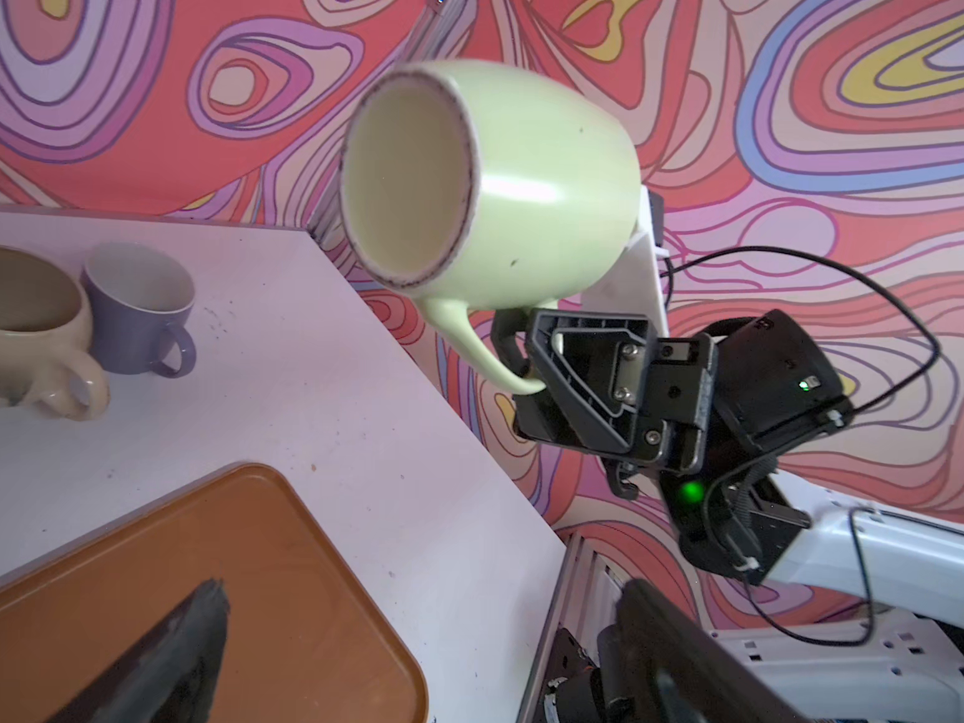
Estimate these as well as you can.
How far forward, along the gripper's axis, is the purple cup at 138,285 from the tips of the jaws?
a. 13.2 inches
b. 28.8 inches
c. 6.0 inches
a
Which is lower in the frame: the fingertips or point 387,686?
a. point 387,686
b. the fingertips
a
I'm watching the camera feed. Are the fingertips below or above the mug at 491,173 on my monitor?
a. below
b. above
a
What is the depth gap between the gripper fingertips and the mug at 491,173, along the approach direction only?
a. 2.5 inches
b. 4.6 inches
a
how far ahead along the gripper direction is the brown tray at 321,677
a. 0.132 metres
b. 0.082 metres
a
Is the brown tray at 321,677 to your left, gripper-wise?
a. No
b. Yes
b
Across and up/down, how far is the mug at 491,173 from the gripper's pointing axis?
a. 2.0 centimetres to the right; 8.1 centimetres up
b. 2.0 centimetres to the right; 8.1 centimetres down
a
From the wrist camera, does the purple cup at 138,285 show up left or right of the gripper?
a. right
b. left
b
